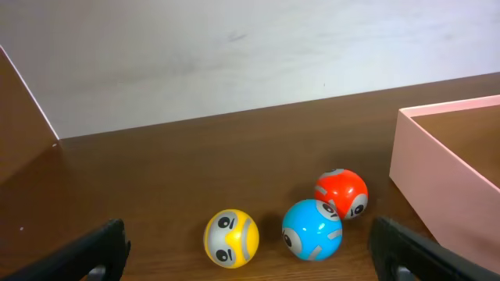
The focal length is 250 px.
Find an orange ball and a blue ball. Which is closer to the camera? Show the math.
Orange ball: pixel (341, 188), depth ≈ 27.3 cm
Blue ball: pixel (311, 230), depth ≈ 23.3 cm
Comparison: 23.3 < 27.3
Closer: blue ball
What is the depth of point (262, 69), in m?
0.586
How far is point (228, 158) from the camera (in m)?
0.457
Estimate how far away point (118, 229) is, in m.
0.089
